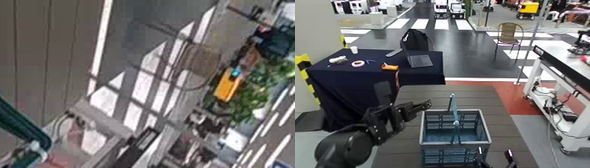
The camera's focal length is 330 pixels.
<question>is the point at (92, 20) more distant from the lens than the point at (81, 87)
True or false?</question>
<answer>false</answer>
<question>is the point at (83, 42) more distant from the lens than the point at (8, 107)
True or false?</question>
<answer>true</answer>
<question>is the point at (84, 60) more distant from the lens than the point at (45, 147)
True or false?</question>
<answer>true</answer>
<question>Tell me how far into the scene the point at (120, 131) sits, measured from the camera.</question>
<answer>2.061 m</answer>
